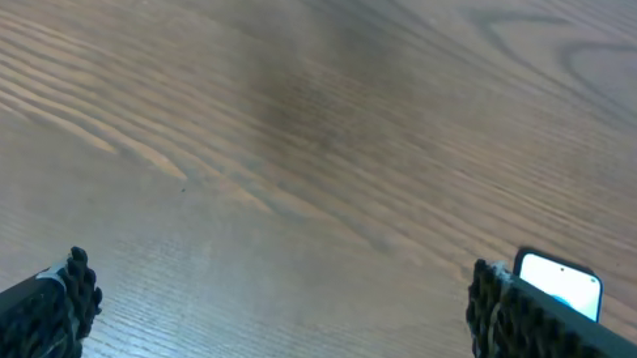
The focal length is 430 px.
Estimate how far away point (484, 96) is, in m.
0.40
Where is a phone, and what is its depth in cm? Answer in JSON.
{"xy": [563, 278], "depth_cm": 35.5}
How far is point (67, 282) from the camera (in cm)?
9.2
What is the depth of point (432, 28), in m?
0.41
